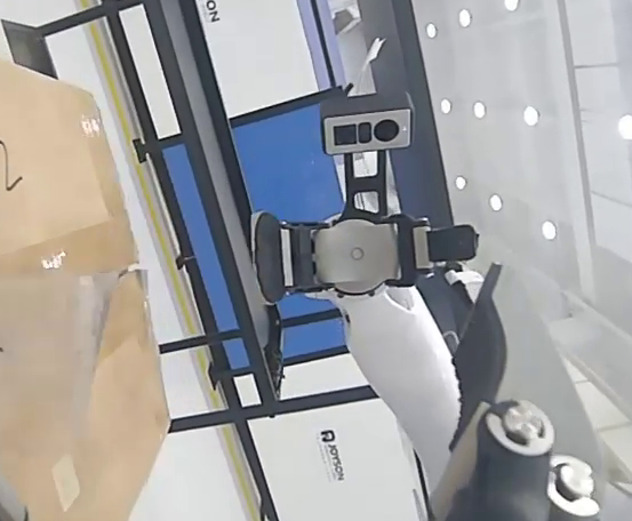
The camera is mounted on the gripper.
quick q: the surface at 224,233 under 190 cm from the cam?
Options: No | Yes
Yes
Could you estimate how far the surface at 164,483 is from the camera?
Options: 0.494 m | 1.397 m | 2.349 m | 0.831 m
2.349 m
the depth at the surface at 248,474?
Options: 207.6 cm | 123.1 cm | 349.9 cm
349.9 cm
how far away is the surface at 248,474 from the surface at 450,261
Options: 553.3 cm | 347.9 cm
347.9 cm
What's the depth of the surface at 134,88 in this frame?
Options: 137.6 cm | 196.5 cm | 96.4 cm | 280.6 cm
280.6 cm
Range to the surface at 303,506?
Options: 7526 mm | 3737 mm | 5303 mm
3737 mm
